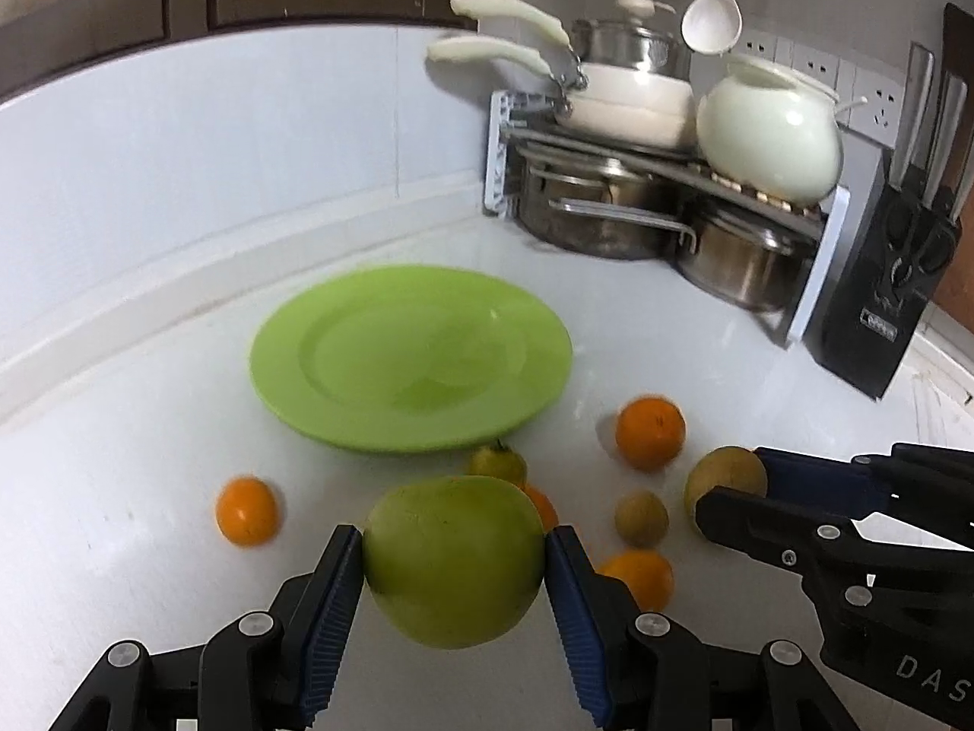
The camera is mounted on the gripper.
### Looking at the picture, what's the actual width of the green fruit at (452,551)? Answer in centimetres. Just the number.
4.5

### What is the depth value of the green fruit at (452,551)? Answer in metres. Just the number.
0.102

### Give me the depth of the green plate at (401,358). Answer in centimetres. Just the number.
31.8

